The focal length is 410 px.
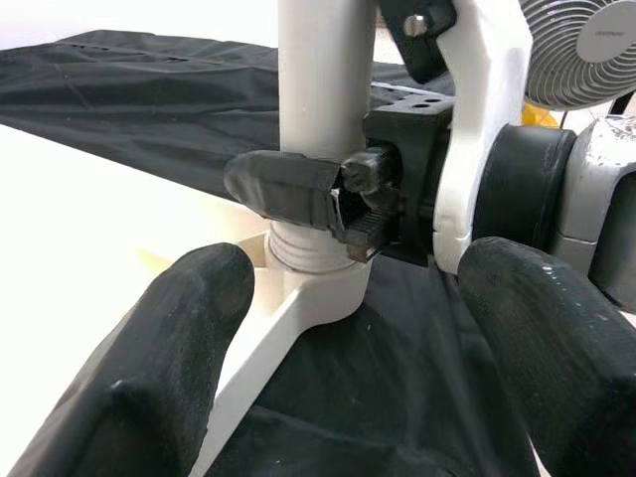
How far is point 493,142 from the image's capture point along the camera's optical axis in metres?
0.116

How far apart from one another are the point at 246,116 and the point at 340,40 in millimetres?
285

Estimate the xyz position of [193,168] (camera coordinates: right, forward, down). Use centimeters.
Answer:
(-10.5, 32.2, -5.7)

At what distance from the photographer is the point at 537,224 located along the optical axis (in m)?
0.108

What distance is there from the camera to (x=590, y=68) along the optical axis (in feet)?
1.717

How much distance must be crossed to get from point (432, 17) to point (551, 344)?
8.4 cm

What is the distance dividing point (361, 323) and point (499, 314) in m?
0.122

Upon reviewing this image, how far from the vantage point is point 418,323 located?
0.197 metres

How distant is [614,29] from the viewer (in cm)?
47.9

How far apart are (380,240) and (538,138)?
5.4cm

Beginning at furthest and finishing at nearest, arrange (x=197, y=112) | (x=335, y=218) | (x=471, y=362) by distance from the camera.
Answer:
(x=197, y=112) > (x=471, y=362) > (x=335, y=218)

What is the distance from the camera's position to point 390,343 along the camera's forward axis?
186mm

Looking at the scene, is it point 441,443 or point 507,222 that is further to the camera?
point 441,443

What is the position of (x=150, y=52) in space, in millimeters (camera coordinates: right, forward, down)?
(-262, 601, -283)

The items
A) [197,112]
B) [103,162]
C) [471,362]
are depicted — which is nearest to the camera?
[471,362]

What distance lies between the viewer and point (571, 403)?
60 mm

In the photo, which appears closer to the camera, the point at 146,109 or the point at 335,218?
the point at 335,218

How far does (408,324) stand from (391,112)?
4.30 inches

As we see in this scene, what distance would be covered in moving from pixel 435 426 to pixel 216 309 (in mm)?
115

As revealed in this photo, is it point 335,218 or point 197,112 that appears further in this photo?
point 197,112

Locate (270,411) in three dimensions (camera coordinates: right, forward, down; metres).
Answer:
(-0.021, 0.160, 0.069)

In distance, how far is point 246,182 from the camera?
0.499ft

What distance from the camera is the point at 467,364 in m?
0.177
